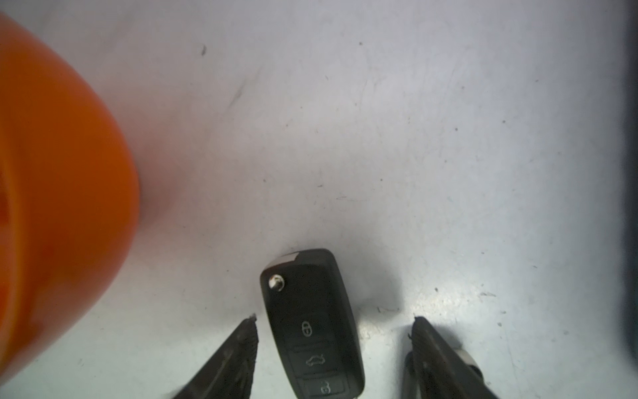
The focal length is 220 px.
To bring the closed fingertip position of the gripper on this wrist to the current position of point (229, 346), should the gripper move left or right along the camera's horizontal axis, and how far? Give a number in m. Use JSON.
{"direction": "left", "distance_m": 0.035}

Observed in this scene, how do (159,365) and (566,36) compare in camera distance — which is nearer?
(566,36)

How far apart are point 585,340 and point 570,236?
1.95 inches

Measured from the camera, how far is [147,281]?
0.347ft

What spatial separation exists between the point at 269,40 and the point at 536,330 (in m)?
0.168

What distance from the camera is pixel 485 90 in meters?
0.090

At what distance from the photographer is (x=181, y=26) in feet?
0.295

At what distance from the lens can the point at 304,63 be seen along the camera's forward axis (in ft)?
0.296

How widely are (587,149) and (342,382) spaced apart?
0.136 meters

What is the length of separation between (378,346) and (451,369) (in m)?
0.048

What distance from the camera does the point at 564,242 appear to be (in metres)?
0.097

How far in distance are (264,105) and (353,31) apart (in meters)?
0.045

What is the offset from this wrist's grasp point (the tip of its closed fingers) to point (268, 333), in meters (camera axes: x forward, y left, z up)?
(0.013, 0.029, -0.010)

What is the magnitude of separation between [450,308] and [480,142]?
0.070 m

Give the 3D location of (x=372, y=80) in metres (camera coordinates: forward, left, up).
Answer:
(0.090, -0.018, 0.045)

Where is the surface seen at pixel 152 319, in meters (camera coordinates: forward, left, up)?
(0.108, 0.085, -0.054)

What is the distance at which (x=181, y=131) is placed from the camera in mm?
95

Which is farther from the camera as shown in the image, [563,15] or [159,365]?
[159,365]

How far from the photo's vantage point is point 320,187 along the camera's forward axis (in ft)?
0.319

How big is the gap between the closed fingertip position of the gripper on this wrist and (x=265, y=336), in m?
0.035

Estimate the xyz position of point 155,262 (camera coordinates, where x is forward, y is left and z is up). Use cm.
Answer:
(10.4, 8.1, -2.7)

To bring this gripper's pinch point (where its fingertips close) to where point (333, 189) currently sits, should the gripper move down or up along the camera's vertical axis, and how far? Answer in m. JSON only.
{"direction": "up", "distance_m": 0.055}

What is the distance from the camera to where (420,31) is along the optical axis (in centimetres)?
8.8

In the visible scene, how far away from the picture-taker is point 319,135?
0.094 meters
